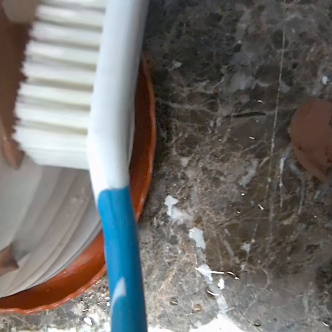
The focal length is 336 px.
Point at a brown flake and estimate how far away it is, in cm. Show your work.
Position in the image: (316, 137)
Edges: (306, 101), (325, 178)
Span in the image = √((325 − 306)² + (178 − 101)²) = 79 px
Physical span ≈ 3.9 cm
Depth = focal length × physical span / span in the image = 336 × 3.9 / 79 = 16.6 cm
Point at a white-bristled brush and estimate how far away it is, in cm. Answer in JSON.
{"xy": [70, 44], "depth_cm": 9.3}
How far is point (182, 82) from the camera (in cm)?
20.4
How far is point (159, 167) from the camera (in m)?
0.209
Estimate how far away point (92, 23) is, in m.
0.093
